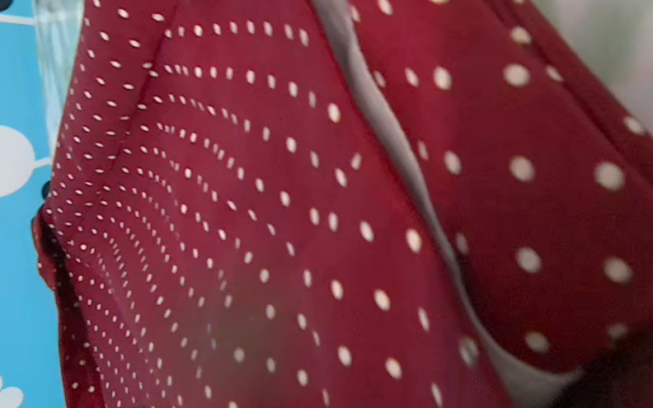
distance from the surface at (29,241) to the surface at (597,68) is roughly 52.7 centimeters
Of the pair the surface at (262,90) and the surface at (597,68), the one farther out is the surface at (262,90).
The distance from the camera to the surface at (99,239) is 33.1 centimeters.
